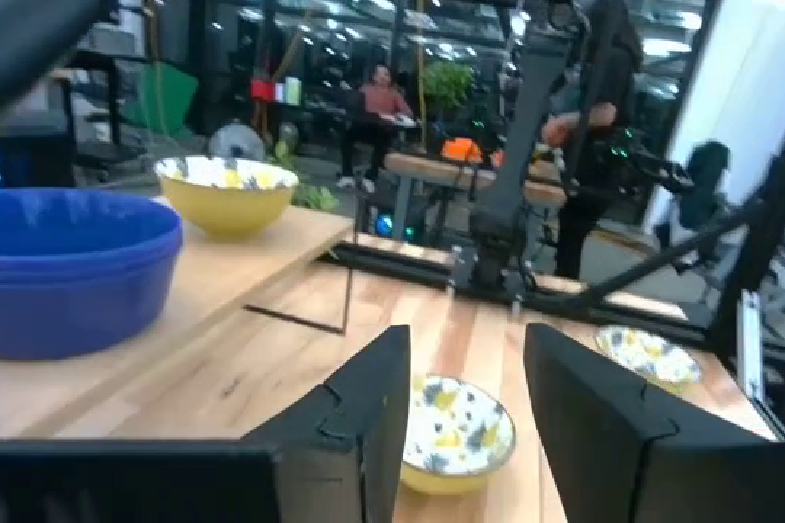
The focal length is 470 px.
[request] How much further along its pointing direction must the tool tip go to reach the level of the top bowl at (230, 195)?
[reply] 11.0 inches
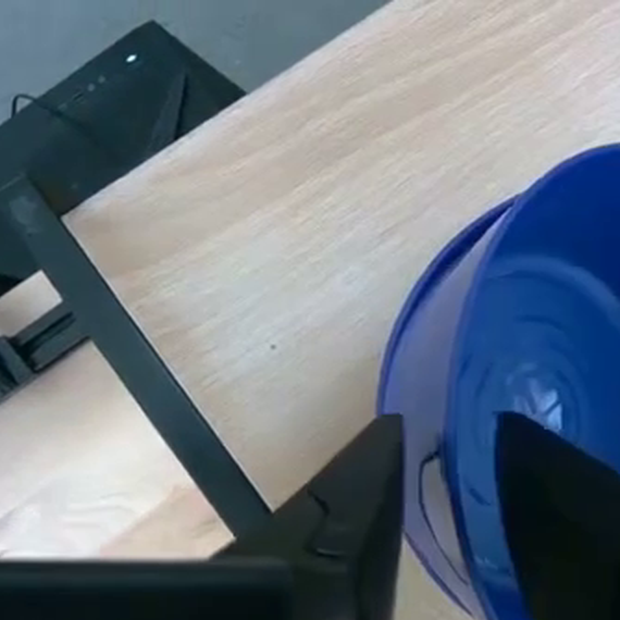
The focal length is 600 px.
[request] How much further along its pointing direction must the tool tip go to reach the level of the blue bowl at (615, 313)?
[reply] 2.7 inches
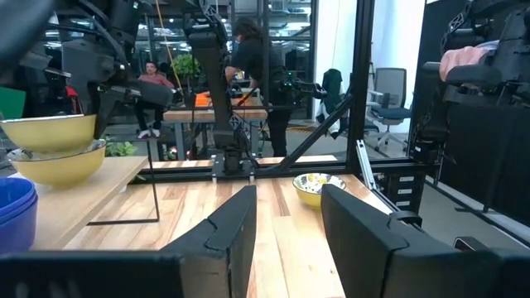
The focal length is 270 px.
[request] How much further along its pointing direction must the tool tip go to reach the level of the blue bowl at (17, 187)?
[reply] 5.9 inches
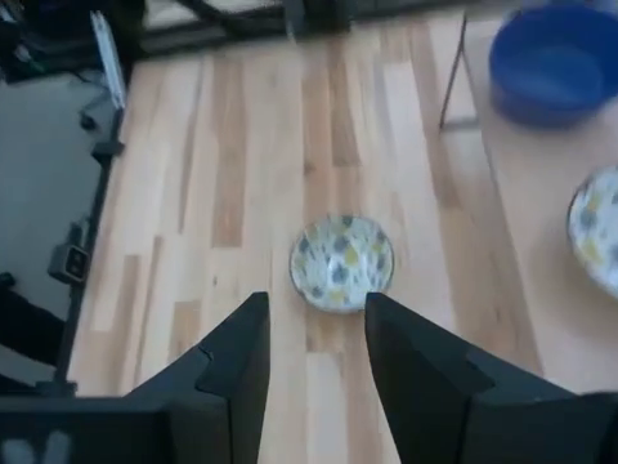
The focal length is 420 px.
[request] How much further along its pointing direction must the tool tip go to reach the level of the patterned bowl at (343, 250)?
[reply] 15.3 inches
